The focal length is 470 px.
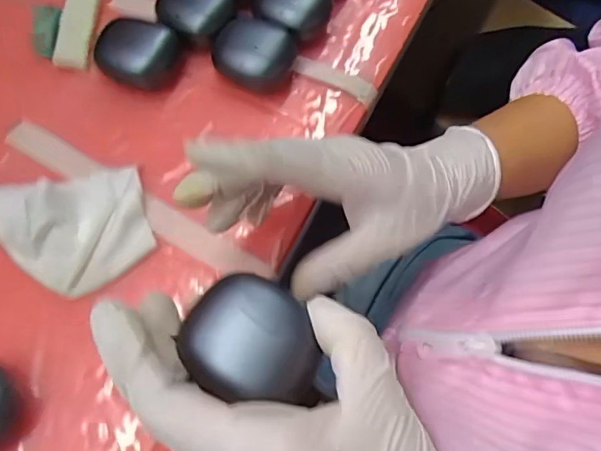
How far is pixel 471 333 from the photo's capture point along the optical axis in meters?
0.194

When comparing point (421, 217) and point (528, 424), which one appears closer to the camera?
point (528, 424)

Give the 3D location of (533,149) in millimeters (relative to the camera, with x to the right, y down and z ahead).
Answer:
(149, -49, 302)

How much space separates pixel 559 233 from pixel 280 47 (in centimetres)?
22.3

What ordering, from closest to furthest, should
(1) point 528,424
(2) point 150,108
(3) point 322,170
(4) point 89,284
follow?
(1) point 528,424 → (3) point 322,170 → (4) point 89,284 → (2) point 150,108

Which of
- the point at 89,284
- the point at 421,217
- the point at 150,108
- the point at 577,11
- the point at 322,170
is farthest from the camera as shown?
the point at 577,11

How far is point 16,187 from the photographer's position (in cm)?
31.3

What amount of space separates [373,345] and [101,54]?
0.914 ft

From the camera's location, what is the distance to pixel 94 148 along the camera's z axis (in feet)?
1.060

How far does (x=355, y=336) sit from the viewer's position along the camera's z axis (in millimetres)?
179

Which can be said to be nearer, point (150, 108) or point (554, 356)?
point (554, 356)

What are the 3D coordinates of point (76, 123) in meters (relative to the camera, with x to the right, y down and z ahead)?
(-0.156, -0.071, 0.328)

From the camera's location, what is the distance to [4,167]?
31.8cm

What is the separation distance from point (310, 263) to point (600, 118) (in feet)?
0.666

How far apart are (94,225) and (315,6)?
22.0 cm

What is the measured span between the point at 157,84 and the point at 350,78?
0.465 feet

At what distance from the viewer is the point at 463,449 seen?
0.172 metres

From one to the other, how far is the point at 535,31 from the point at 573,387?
1.861 feet

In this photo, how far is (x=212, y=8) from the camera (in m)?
0.341

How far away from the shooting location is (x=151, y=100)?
33.8cm

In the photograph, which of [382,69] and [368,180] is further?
[382,69]

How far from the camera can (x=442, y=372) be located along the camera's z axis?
0.644 feet

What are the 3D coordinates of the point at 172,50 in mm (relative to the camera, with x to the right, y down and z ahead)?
(-92, -125, 338)
